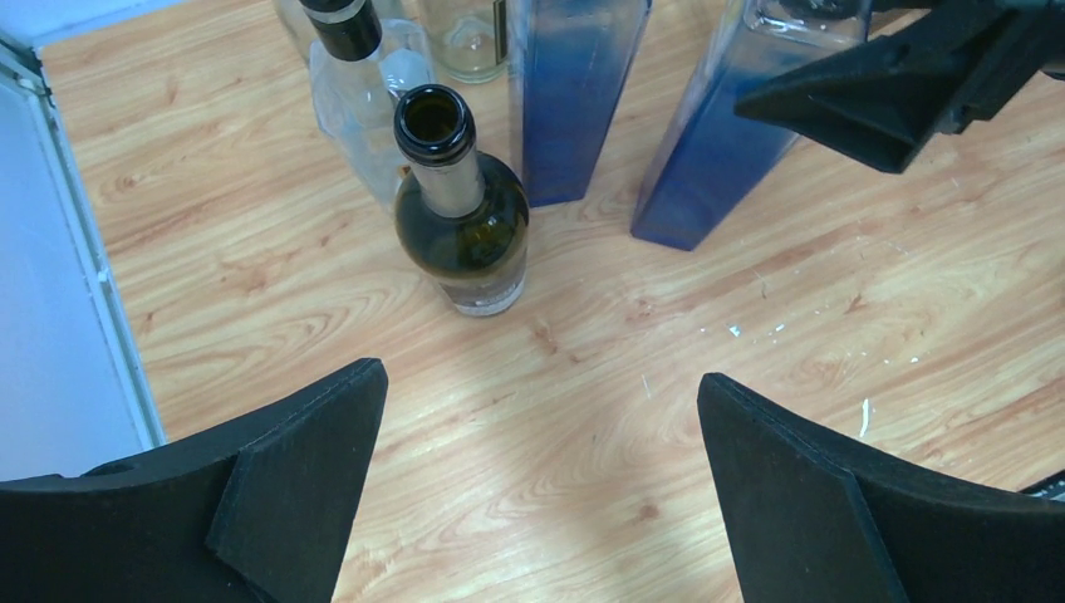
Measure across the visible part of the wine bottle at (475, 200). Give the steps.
Real size ≈ 6.8 cm
Edges: (396, 200), (526, 200)
Size in pixels = 526 - 396 = 130 px
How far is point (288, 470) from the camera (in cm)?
9.5
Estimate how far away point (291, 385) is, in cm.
45.6
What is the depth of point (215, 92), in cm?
48.9
